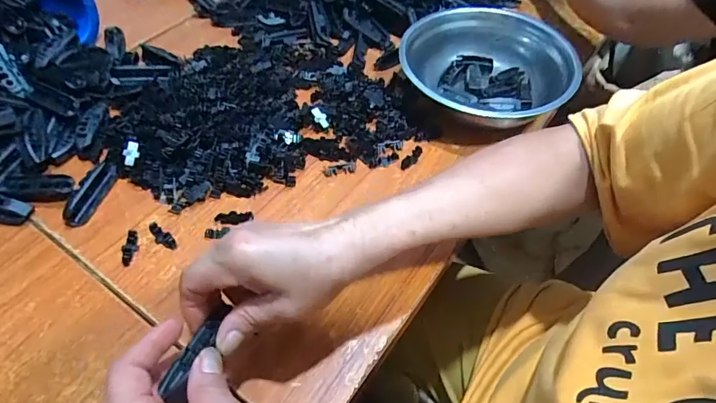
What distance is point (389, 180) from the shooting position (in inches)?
18.72

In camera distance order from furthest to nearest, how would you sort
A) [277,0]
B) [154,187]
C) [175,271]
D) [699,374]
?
[277,0]
[154,187]
[175,271]
[699,374]

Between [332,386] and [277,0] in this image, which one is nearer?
[332,386]

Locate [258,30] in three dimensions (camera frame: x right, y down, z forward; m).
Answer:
(-0.137, -0.235, 0.622)

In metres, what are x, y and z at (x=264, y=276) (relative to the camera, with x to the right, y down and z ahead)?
(-0.059, 0.048, 0.285)

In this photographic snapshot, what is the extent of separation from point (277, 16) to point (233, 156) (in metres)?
0.272

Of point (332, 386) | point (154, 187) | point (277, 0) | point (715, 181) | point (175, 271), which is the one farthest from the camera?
point (277, 0)

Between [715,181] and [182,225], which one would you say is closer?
[715,181]

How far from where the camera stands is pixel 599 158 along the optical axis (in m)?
0.321

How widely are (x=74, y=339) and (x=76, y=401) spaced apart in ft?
0.169

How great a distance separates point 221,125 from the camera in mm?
491

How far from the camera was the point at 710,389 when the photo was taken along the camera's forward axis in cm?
19.4

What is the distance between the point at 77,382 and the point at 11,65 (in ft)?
1.208

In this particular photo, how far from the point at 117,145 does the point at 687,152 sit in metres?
0.508

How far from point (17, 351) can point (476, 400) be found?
39.1cm

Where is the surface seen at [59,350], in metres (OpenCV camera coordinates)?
(-0.240, 0.120, 0.368)

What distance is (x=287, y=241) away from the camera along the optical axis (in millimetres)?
295

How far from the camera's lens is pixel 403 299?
386 mm

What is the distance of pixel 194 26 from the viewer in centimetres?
65.5

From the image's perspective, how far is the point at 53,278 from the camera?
0.407m

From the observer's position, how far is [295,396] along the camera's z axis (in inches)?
13.38

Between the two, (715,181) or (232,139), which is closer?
(715,181)

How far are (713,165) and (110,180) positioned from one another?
505 millimetres
